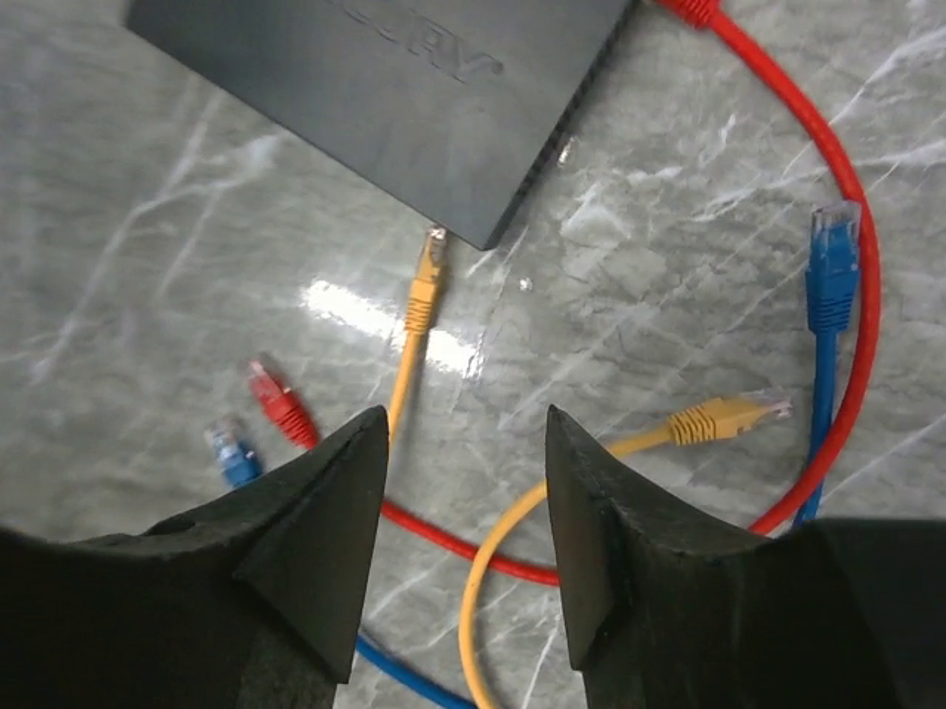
**Question:** If the image is covered over from the bottom upward, is the switch at (399,89) hidden before the yellow plug at (429,278)?
**Answer:** no

**Question:** Scrolling through this picture from its upper end, which of the switch at (399,89) or the yellow plug at (429,278) do you come across first?
**Answer:** the switch

